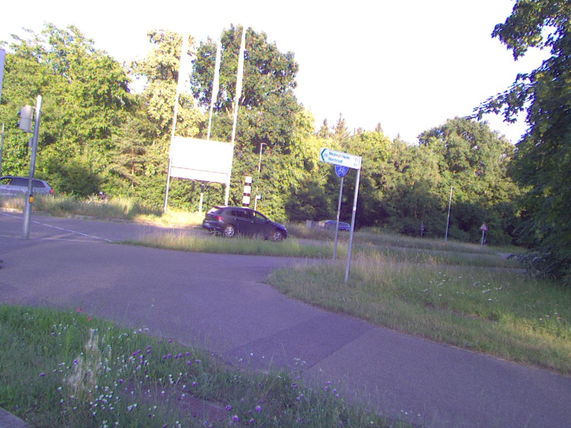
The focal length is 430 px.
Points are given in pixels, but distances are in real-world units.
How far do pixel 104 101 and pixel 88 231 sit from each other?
38.5 meters

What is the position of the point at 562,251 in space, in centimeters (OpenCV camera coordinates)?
(682, 89, 1078)

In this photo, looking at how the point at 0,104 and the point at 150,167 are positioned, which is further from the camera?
the point at 150,167

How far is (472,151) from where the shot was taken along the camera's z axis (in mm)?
73379

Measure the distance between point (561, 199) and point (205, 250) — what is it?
29.2 feet

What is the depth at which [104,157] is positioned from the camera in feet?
157

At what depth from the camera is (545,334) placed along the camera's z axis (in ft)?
21.0

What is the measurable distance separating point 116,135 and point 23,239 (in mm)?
36737

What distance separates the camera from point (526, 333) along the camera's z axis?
6.39 m

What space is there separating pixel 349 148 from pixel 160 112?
36994 mm

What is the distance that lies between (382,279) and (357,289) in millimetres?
901

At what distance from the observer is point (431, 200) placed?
64.2 meters

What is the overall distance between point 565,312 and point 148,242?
10437 mm

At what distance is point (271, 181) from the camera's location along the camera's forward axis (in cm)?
4957

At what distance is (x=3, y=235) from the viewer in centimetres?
1149

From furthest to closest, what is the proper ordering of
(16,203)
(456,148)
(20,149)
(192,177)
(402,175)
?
(456,148) → (402,175) → (20,149) → (192,177) → (16,203)

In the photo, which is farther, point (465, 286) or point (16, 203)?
point (16, 203)

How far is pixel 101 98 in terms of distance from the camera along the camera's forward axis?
1902 inches

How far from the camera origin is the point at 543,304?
854 cm

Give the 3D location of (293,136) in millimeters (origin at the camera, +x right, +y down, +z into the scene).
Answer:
(1008, -9246, 53982)

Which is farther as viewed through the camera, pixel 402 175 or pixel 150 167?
pixel 402 175

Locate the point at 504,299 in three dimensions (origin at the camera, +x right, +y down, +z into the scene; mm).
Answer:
(4348, 1645, 8678)

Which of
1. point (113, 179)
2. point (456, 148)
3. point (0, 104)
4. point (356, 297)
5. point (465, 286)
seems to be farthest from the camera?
point (456, 148)
